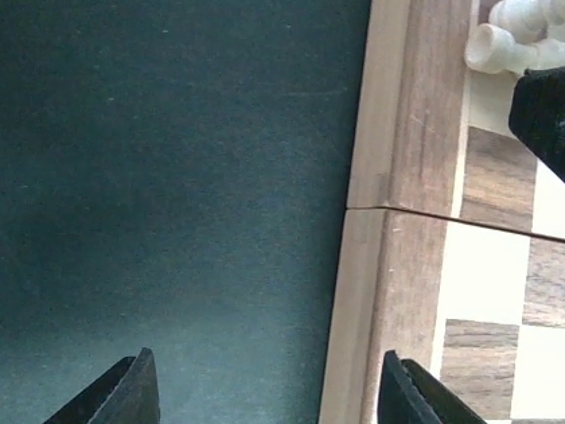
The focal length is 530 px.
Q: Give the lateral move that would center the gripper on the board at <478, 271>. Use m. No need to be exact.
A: 0.06 m right.
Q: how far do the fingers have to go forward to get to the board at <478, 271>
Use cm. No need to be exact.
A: Approximately 6 cm.
